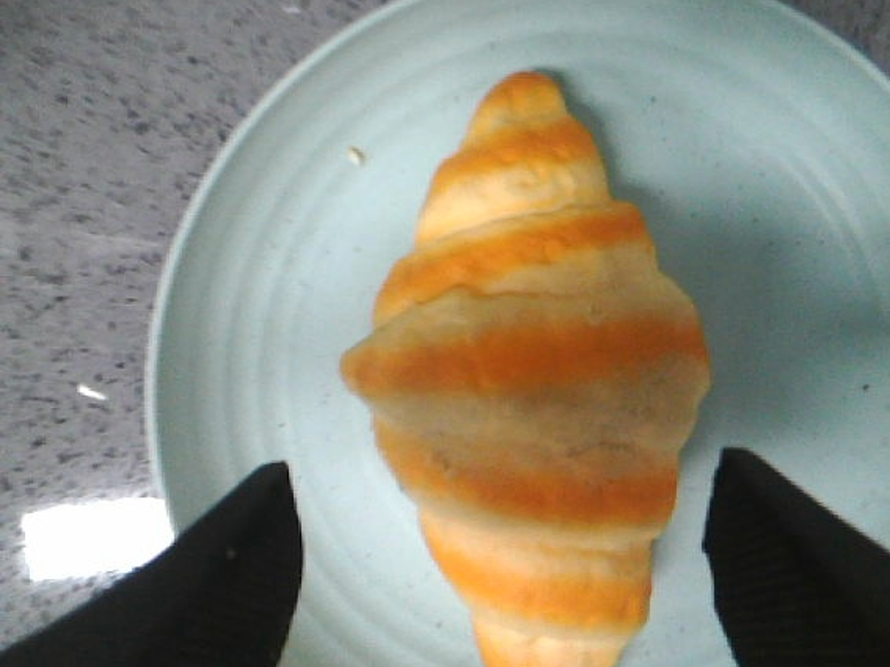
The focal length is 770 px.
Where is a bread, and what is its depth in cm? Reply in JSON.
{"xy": [528, 372], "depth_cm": 15.8}
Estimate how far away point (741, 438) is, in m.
0.21
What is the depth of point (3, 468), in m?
0.21
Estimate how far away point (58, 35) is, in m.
0.21
